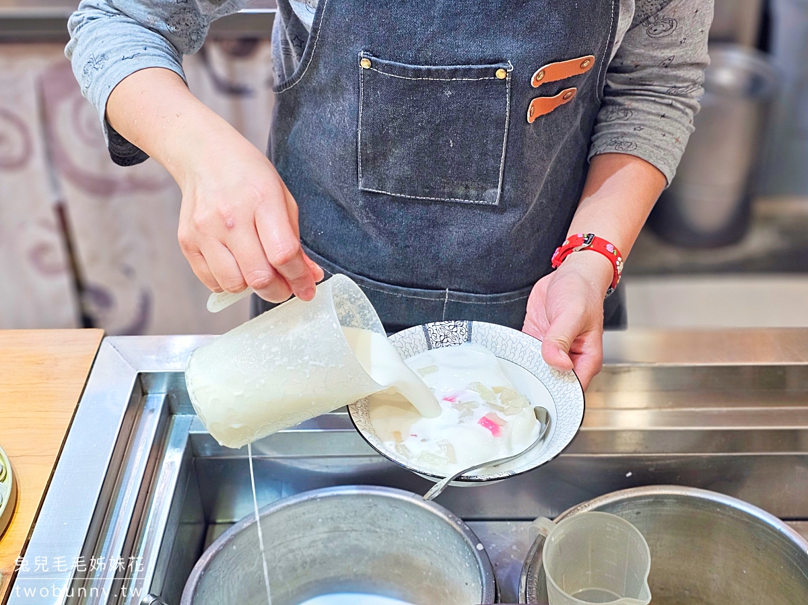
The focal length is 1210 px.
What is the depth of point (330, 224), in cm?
121.3
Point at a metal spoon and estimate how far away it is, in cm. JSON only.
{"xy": [497, 461], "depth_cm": 96.3}
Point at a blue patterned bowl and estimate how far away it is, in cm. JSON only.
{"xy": [513, 352], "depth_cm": 107.2}
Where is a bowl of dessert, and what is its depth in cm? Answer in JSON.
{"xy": [473, 403], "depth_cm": 103.2}
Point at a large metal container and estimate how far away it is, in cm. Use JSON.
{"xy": [720, 153], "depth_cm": 228.5}
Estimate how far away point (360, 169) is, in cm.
115.6
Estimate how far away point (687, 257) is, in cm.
255.0
